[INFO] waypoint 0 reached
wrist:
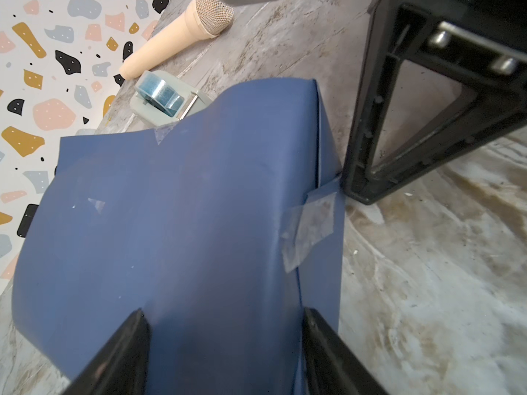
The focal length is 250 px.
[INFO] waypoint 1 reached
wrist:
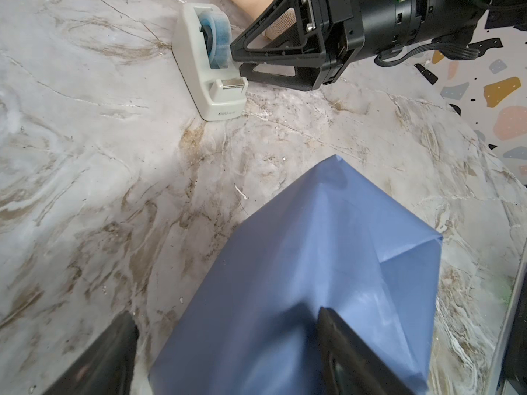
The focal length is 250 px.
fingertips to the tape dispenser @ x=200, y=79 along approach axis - 220 mm
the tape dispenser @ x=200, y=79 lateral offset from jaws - 25 mm to the left
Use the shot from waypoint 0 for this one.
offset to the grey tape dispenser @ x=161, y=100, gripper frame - 61 mm to the left, 49 mm up and 191 mm forward
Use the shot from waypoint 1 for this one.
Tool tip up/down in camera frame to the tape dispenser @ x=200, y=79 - Up
